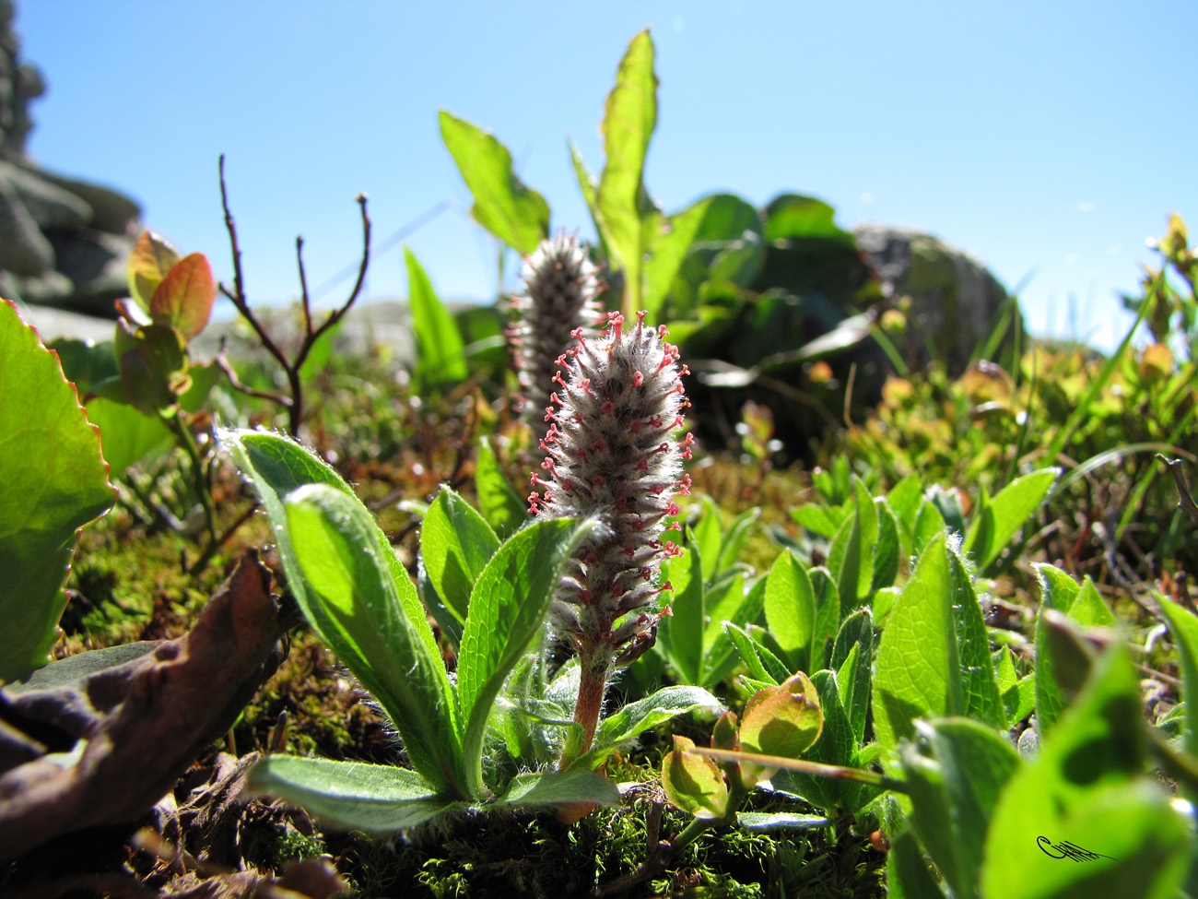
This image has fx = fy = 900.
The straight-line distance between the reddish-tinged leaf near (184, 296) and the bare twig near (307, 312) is 23mm.
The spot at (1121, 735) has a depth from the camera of 68mm.
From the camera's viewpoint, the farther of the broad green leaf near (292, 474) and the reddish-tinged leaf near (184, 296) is the reddish-tinged leaf.
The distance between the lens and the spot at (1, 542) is 112mm.
